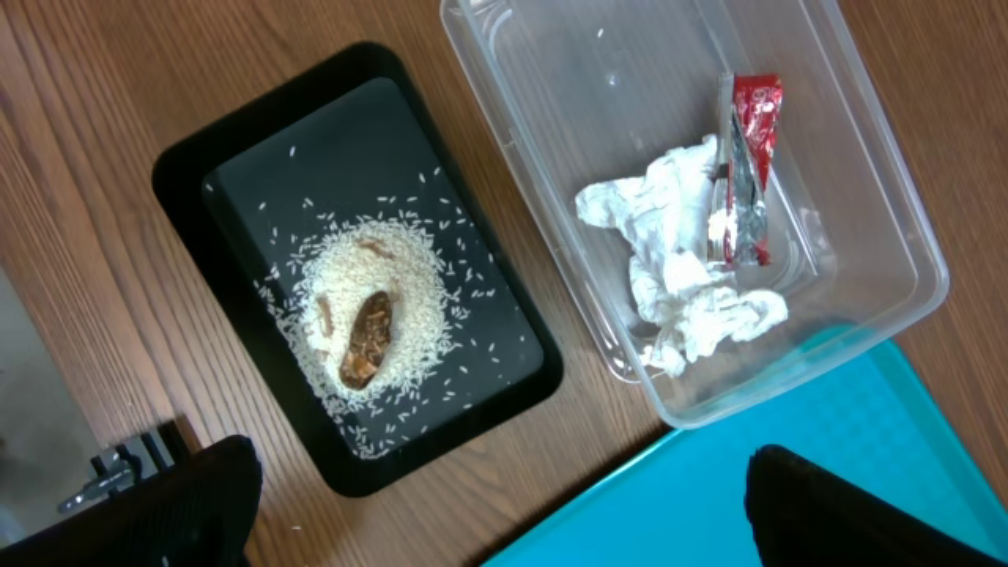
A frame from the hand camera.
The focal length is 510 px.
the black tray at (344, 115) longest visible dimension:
28.2 centimetres
